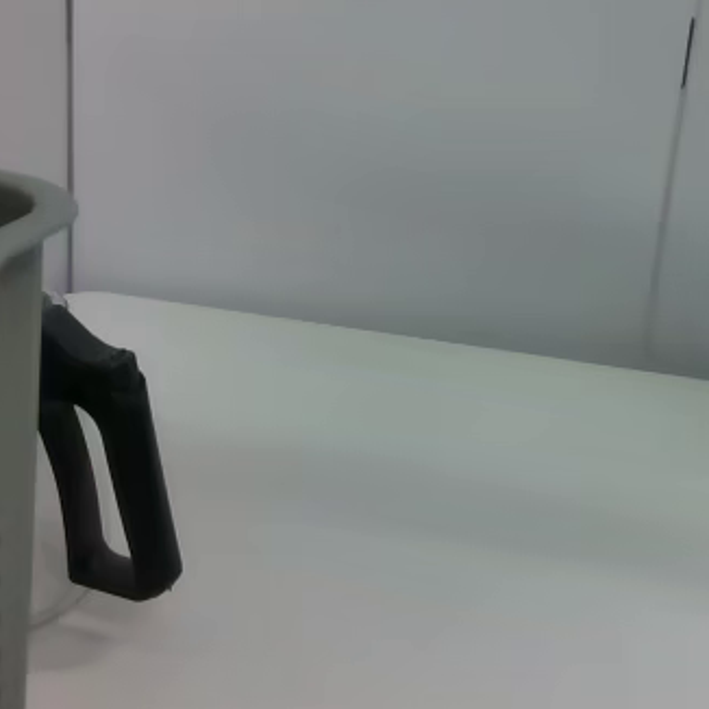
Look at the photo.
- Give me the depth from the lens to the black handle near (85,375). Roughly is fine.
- The black handle near (85,375) sits about 45 cm away.
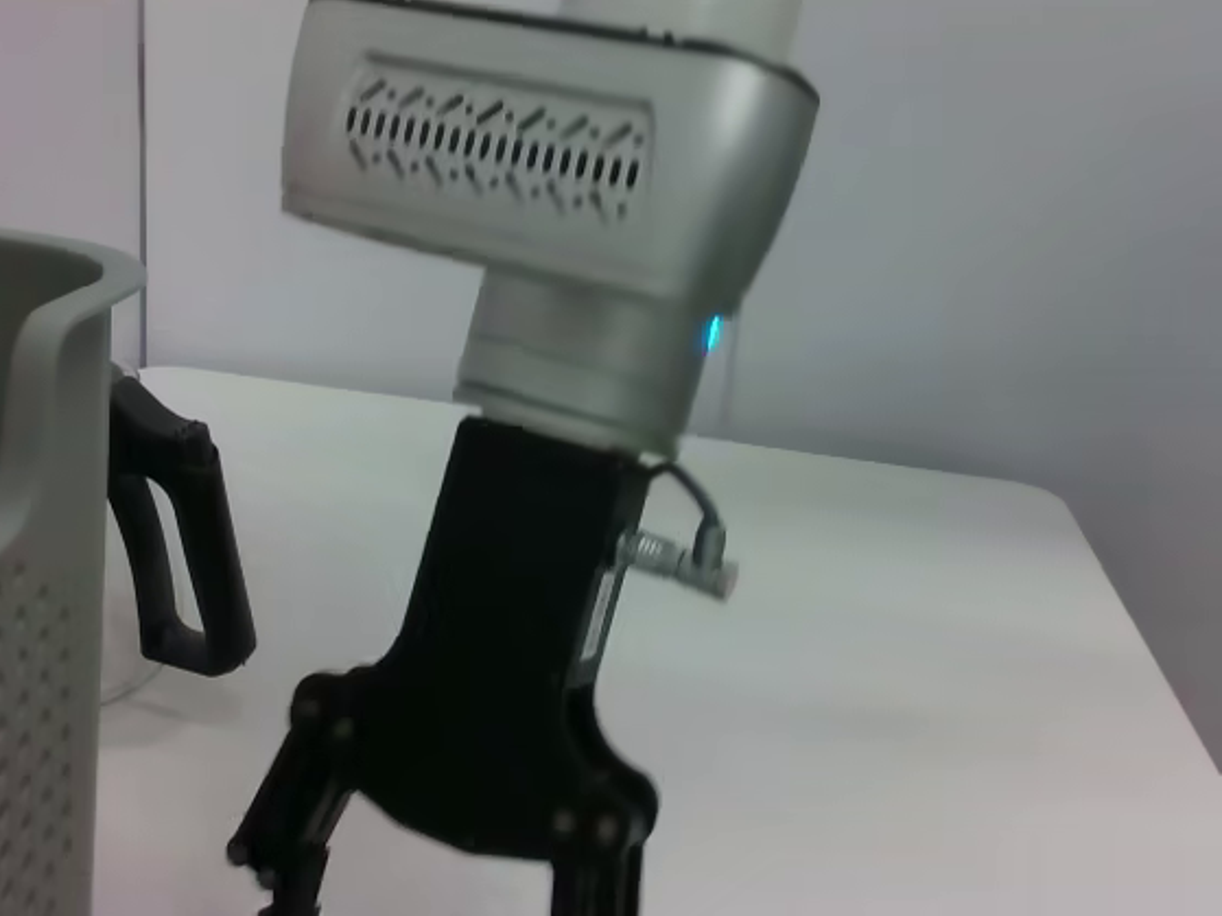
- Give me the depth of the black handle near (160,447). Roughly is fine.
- The black handle near (160,447) sits about 45 cm away.
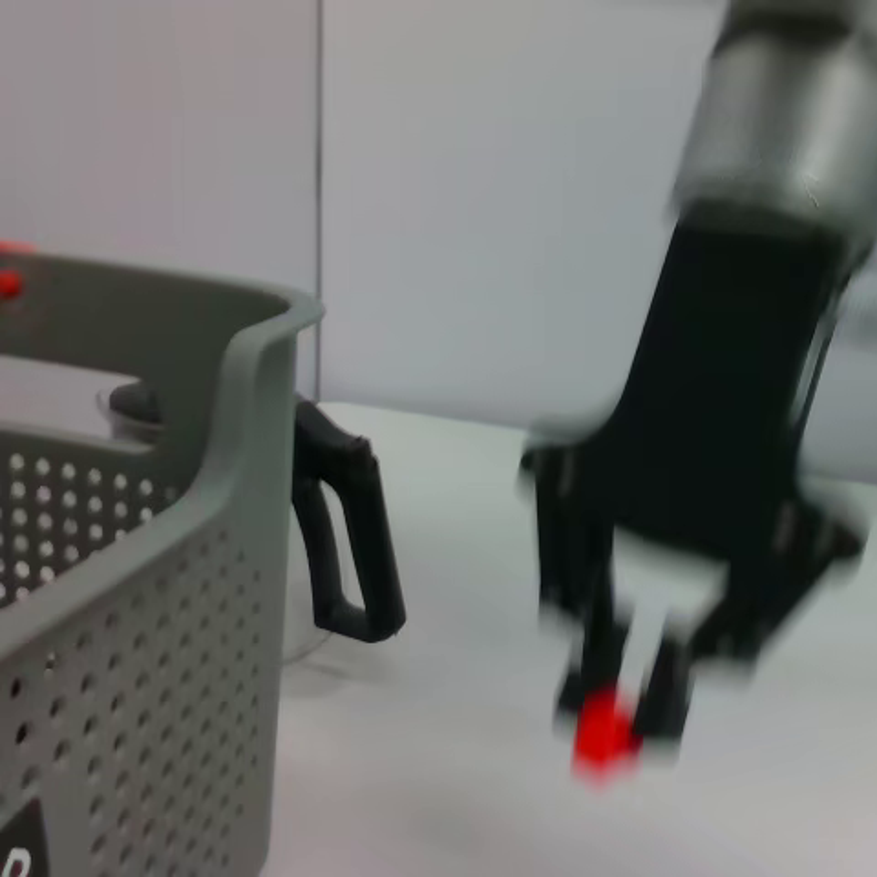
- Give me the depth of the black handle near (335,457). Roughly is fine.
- The black handle near (335,457) sits about 46 cm away.
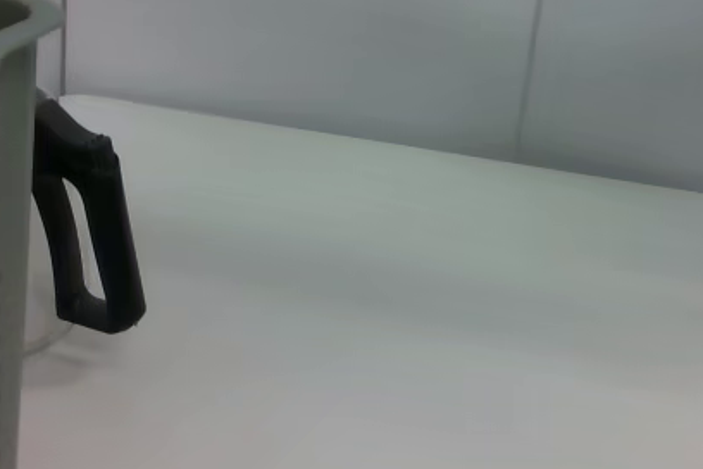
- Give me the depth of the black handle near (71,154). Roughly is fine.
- The black handle near (71,154) sits about 46 cm away.
